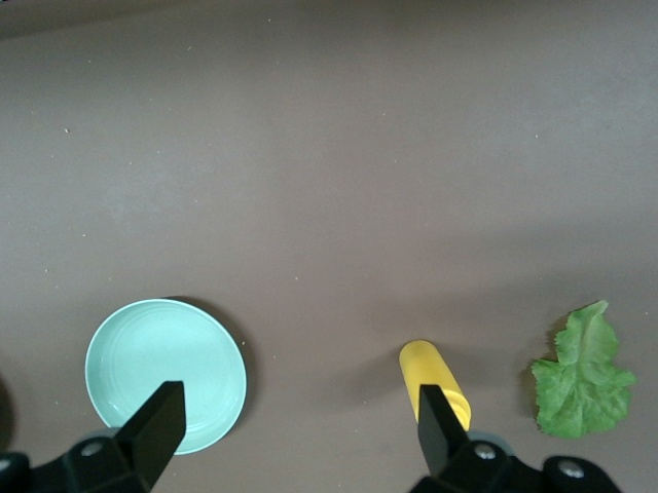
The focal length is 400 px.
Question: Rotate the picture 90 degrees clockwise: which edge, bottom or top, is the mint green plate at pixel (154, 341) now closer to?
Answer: top

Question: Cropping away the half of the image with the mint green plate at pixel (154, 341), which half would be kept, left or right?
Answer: right

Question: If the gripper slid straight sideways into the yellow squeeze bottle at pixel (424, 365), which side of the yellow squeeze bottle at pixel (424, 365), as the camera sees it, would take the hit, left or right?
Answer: left

